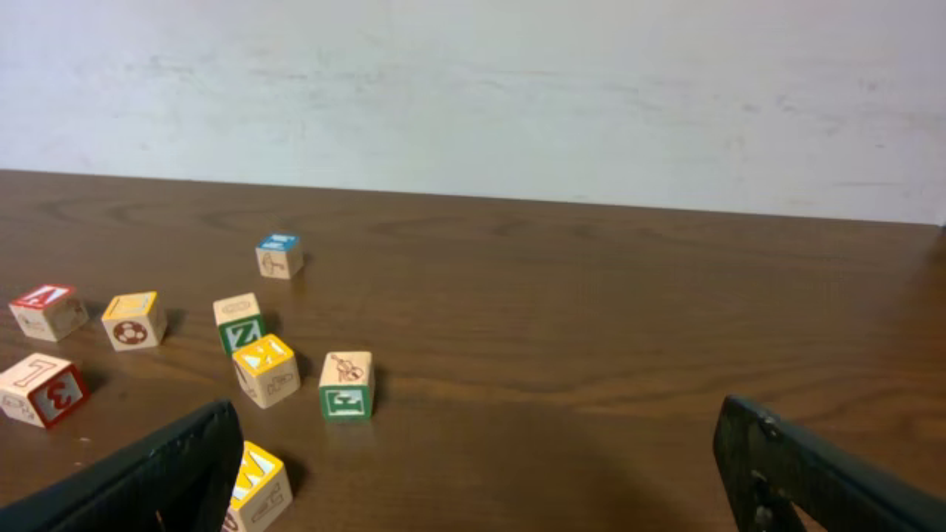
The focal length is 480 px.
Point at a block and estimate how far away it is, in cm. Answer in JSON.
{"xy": [50, 312], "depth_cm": 34.4}
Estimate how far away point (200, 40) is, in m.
0.534
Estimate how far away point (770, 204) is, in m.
0.584
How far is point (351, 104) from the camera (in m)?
0.556
